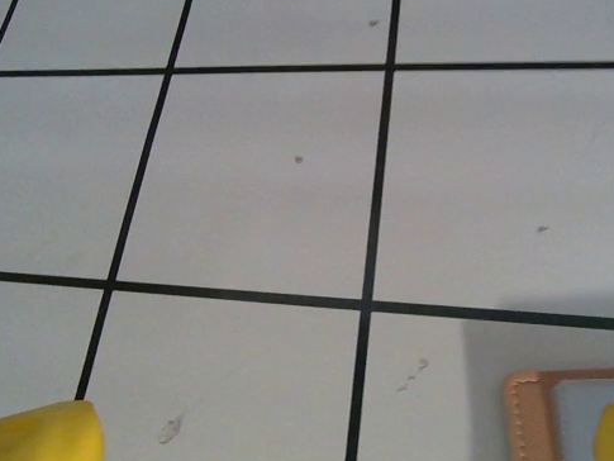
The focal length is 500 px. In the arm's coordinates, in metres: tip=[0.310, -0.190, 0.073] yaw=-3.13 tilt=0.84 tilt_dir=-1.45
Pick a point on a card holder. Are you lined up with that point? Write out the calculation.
Card holder: pixel (563, 447)
Spot straight below the gripper: (374, 433)
Offset right in the image ≈ 0.057 m
Offset up in the image ≈ -0.004 m
Image right, in the arm's axes = (cos(yaw), sin(yaw)) = (cos(-3.13), sin(-3.13)) = (-1.000, -0.012)
Image up, in the arm's axes = (-sin(yaw), cos(yaw)) = (0.012, -1.000)
Move = offset right × image right + offset up × image up = 0.057 × (-1.000, -0.012) + (-0.004) × (0.012, -1.000) = (-0.057, 0.003) m
Target = tip + move = (0.310, -0.190) + (-0.057, 0.003) = (0.253, -0.187) m
Distance to move = √((-0.057)² + 0.003²) = 0.057 m
Lined up (within 0.02 m)? 0.057 ≥ 0.02, so no
